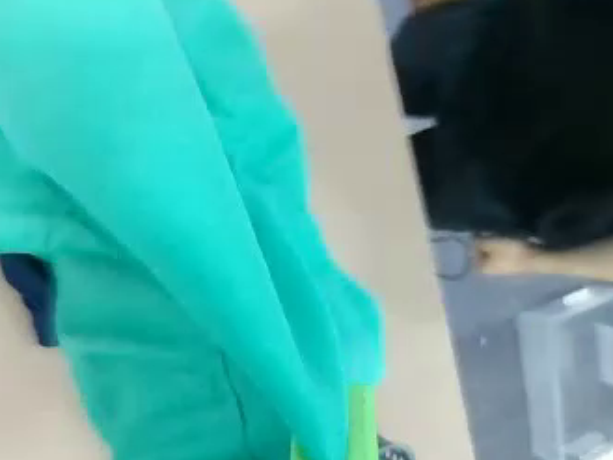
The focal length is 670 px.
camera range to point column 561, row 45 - 25.1 in
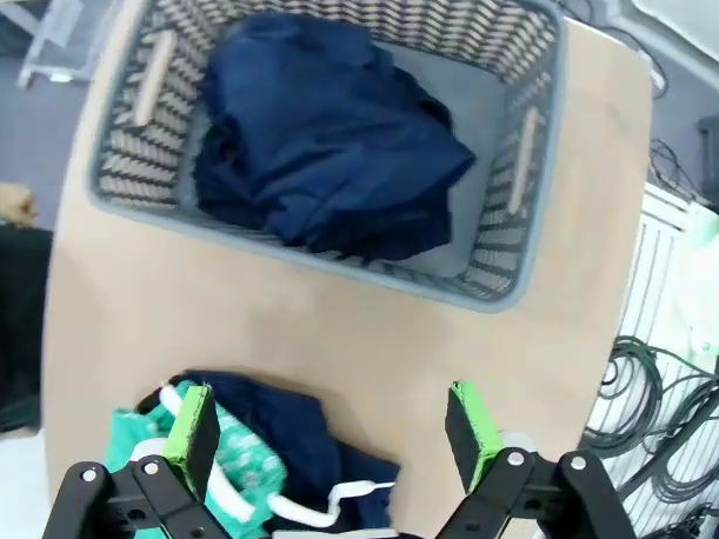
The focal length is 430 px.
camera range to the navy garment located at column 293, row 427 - 13.7 in
